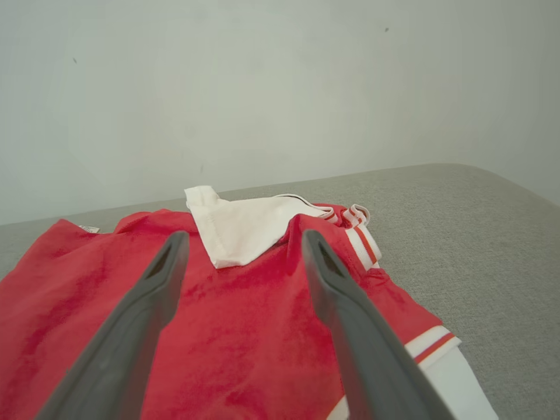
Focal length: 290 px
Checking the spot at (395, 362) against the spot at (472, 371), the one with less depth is the spot at (395, 362).
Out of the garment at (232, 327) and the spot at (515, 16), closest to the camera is the garment at (232, 327).
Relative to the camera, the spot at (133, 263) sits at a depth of 28.3 centimeters.
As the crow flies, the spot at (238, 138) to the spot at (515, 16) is 53.6 centimeters.
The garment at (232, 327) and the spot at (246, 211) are 11.3 centimeters apart.
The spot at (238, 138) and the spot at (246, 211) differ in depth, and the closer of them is the spot at (246, 211).
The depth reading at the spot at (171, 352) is 18.9 centimeters.
